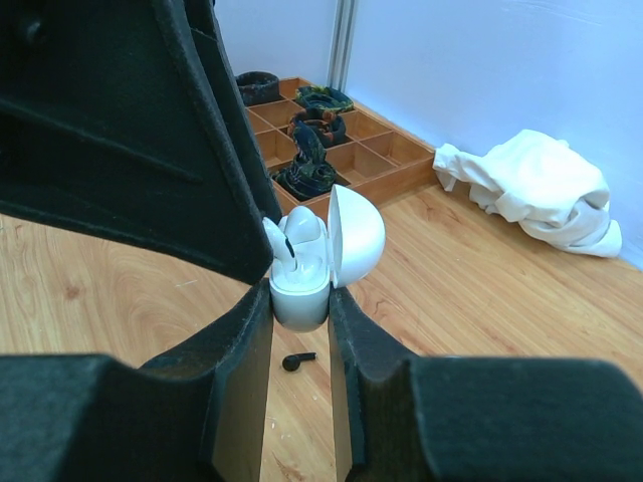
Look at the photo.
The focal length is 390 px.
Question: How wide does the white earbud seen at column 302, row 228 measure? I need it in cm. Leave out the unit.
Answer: 1.3

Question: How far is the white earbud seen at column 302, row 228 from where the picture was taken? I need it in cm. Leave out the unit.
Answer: 14.3

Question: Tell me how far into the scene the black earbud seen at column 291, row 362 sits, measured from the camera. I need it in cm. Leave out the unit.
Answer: 33.4

